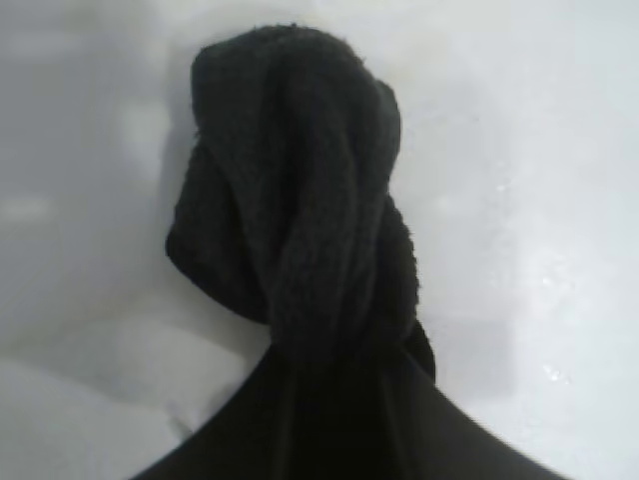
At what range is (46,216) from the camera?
122 millimetres

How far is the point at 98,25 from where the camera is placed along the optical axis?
0.120 metres

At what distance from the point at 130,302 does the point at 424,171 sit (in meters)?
0.078

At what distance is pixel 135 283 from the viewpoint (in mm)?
124

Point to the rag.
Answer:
(300,201)

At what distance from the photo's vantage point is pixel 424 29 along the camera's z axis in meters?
0.123

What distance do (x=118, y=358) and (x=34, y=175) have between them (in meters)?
0.048

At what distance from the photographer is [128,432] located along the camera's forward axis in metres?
0.126

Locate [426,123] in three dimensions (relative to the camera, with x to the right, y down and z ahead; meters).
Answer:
(0.025, -0.026, 0.125)

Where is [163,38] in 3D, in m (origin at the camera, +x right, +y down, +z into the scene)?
(-0.037, -0.044, 0.121)

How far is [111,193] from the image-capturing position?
0.402 feet

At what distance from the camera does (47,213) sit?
122 mm

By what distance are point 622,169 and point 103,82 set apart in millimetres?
127

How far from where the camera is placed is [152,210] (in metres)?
0.123
